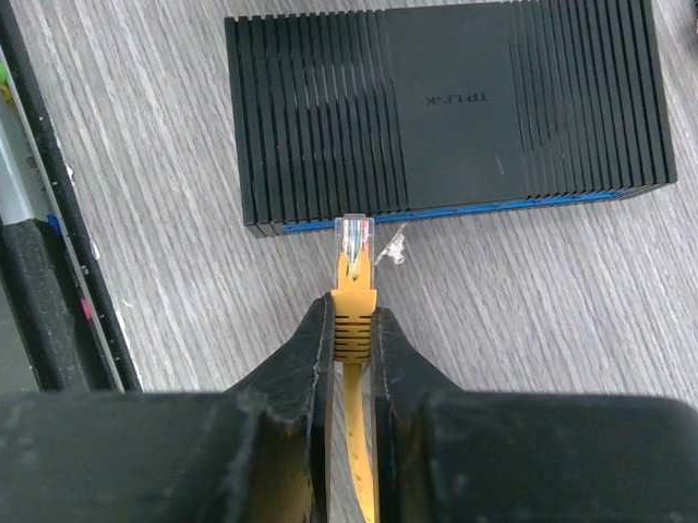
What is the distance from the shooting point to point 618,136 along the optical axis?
0.484 feet

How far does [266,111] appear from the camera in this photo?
143 millimetres

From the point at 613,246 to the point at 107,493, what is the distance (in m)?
0.184

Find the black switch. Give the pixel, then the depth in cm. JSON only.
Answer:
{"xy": [445, 109], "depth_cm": 14.6}

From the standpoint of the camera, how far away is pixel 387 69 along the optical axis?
14.7 cm

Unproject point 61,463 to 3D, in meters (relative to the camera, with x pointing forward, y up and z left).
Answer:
(0.032, -0.014, 0.019)

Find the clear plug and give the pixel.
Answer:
[354,234]

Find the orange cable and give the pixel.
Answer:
[360, 479]

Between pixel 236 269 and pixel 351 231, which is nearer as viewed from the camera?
pixel 351 231

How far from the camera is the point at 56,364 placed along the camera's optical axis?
0.161 m

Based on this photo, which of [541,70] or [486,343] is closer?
[541,70]

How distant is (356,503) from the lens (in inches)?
6.41

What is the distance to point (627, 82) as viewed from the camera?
0.149m

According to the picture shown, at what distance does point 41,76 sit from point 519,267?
184 mm

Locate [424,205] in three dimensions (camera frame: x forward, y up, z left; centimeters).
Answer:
(14.4, 1.7, -2.3)

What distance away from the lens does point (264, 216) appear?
0.141 meters

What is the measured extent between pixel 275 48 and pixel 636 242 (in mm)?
146

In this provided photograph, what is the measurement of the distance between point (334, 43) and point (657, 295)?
5.82 inches

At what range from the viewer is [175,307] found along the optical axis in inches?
6.52

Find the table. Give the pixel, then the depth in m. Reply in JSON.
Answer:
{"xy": [554, 327], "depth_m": 0.170}
